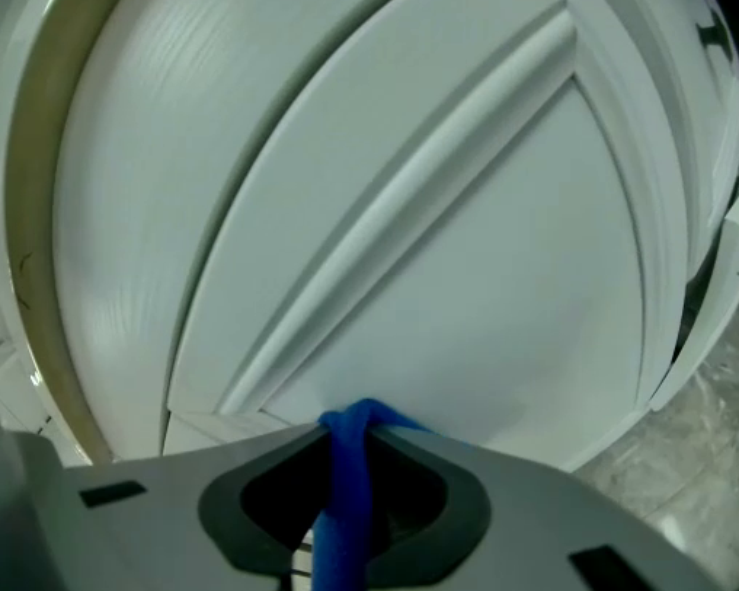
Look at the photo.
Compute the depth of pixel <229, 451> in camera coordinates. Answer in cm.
Looks like 5.7 cm.
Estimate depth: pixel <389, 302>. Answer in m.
It's about 0.077 m away.
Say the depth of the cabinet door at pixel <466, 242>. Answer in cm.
7.0 cm from the camera.
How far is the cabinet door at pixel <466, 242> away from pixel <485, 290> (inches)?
That's roughly 0.8 in.
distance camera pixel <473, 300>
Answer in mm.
Depth: 80 mm.
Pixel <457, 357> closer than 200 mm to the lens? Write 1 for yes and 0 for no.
1
